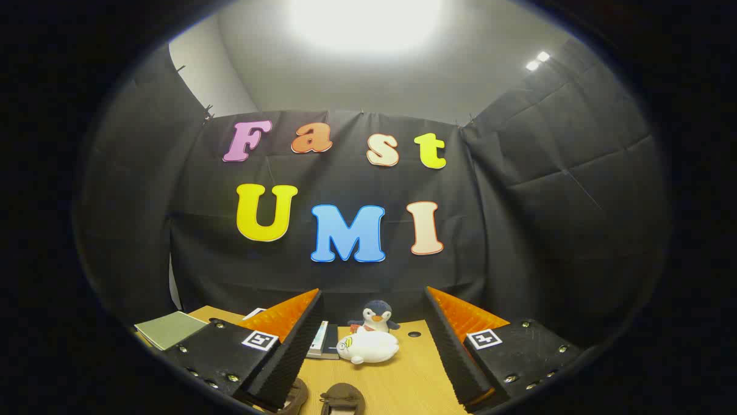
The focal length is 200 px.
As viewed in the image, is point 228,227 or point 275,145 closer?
point 228,227

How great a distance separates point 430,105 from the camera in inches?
94.46

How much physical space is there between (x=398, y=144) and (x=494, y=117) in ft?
1.915

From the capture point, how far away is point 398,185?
1.039 meters

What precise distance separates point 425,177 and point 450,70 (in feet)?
6.580

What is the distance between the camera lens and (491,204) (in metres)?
0.789

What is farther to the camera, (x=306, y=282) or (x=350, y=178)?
(x=350, y=178)

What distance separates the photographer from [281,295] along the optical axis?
813 mm

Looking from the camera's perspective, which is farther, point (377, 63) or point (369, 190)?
point (377, 63)

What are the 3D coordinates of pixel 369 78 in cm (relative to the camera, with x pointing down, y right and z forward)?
(-190.7, -0.9, 207.0)

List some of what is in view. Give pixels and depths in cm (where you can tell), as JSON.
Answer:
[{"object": "penguin plush", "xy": [377, 315], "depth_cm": 57.4}, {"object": "white plush toy", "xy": [369, 346], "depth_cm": 44.6}, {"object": "wooden table", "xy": [406, 382]}]

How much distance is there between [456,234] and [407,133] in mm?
750

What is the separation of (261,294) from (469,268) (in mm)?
1016

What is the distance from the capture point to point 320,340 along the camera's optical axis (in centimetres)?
51.6

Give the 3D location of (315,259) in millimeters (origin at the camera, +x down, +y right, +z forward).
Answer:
(276, -251, 891)

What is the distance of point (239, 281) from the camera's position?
2.604 feet

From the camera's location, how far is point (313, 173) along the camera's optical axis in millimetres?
1011

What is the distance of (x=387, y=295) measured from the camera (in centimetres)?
87.2
